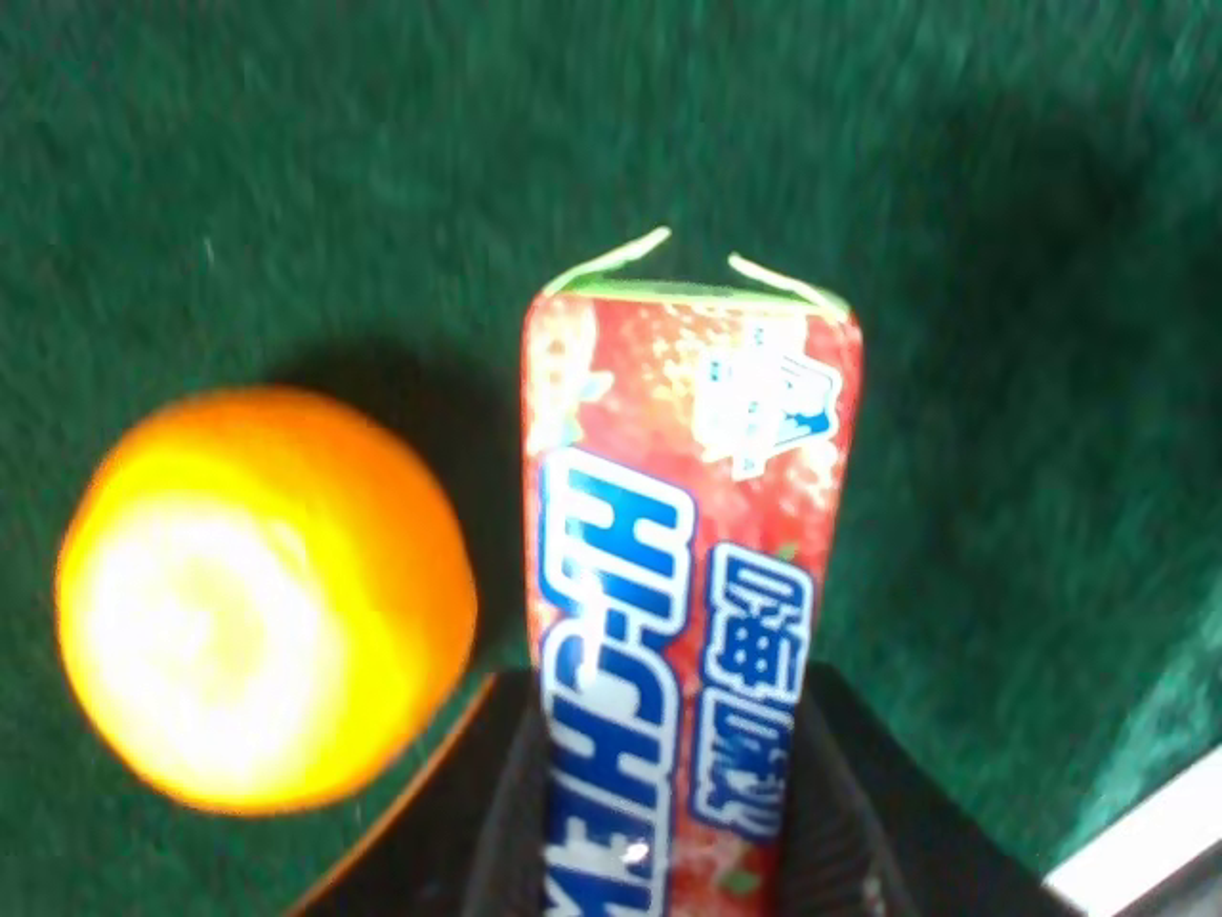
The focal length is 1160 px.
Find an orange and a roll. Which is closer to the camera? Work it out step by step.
Orange: at (258, 593), depth ≈ 19.1 cm
Roll: at (688, 554), depth ≈ 10.1 cm
Depths: 10.1 < 19.1
Closer to the camera: roll
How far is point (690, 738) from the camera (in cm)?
10.4
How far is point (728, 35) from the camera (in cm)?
22.3
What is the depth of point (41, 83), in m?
0.241
